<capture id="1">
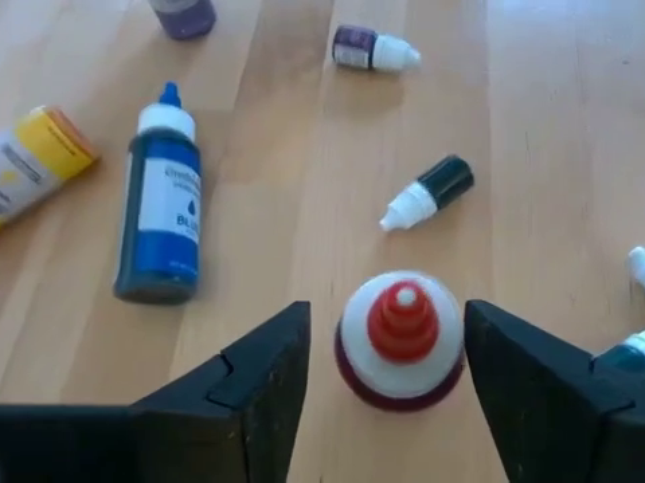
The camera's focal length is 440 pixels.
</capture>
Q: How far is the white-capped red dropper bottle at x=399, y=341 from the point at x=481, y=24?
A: Approximately 237 mm.
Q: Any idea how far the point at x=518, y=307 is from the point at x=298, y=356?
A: Around 134 mm.
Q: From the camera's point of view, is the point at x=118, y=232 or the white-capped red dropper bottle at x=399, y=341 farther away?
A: The point at x=118, y=232.
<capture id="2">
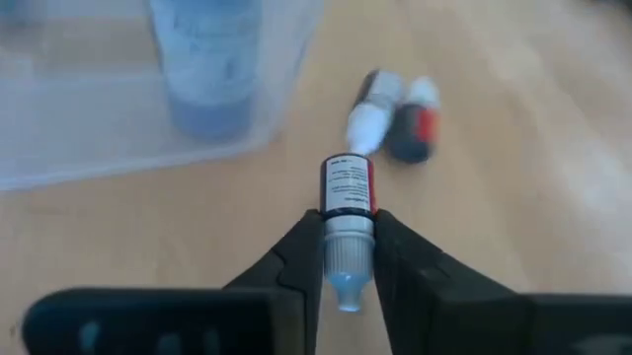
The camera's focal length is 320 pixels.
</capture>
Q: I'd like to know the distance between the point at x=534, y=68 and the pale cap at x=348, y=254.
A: I'd say 205 mm.
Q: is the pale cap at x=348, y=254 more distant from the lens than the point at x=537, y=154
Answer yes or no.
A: No
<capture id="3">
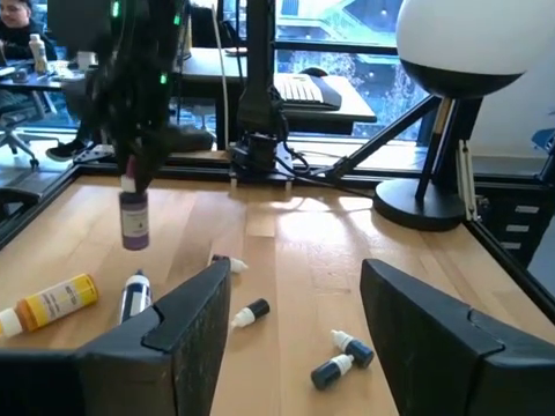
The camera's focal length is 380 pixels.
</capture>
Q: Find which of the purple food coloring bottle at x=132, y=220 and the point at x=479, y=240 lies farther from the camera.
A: The point at x=479, y=240, it's more distant.
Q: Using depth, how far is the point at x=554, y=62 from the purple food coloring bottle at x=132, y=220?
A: The distance is about 3591 mm.
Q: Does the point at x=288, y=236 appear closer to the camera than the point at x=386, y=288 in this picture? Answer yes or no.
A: No
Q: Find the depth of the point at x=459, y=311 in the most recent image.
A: Estimated at 74 mm.
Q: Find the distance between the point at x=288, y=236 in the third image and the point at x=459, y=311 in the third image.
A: 521 mm or so.
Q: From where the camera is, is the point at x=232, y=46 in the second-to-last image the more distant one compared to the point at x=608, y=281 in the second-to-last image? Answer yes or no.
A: No
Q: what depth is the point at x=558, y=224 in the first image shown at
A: Its depth is about 201 mm.
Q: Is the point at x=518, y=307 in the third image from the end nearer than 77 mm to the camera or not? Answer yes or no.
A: No
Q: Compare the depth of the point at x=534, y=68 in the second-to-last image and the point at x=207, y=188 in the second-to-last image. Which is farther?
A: My answer is the point at x=534, y=68 in the second-to-last image.
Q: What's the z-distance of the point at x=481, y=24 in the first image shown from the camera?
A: Approximately 256 mm.
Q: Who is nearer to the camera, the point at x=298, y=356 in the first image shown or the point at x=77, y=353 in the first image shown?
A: Pretty sure it's the point at x=298, y=356 in the first image shown.
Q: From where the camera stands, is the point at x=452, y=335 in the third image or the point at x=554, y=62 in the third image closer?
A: I'd say the point at x=452, y=335 in the third image.
